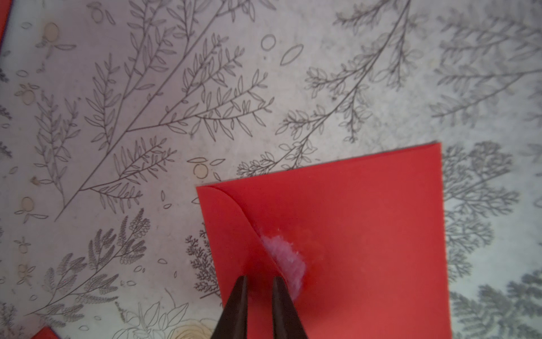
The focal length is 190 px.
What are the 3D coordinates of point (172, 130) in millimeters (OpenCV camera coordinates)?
(-41, -19, 85)

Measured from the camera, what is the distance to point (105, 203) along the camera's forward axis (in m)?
0.095

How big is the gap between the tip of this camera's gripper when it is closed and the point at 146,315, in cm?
7.0

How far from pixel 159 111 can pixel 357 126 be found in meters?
0.085

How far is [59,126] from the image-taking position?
0.091 m

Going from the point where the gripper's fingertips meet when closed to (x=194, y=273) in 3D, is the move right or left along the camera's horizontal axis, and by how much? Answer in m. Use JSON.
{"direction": "left", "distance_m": 0.035}

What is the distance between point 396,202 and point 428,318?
0.055 m

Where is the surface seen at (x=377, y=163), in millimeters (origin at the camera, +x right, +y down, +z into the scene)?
(46, -5, 77)

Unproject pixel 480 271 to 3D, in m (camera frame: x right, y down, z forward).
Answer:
(0.093, 0.038, 0.081)

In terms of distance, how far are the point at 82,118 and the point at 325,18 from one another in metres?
0.113

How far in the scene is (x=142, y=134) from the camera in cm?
8.7

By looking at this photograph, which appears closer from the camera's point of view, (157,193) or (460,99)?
(460,99)

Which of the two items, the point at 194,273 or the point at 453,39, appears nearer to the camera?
the point at 453,39

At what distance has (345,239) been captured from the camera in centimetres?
8.4

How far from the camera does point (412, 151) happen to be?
2.91 inches

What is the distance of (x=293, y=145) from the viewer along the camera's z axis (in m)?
0.079

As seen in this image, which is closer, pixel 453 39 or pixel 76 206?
pixel 453 39

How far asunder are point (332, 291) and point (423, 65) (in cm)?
9.3

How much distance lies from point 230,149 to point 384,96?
6.5cm

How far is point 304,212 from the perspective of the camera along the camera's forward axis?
3.31 inches

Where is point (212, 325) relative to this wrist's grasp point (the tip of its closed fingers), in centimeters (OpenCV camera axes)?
(-2.7, 2.3, 0.4)

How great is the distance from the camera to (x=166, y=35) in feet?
0.255

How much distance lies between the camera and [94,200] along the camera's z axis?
0.096 meters

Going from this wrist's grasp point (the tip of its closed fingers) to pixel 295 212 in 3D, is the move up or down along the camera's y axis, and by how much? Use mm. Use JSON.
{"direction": "up", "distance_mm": 35}

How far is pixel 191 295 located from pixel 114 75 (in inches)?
4.11
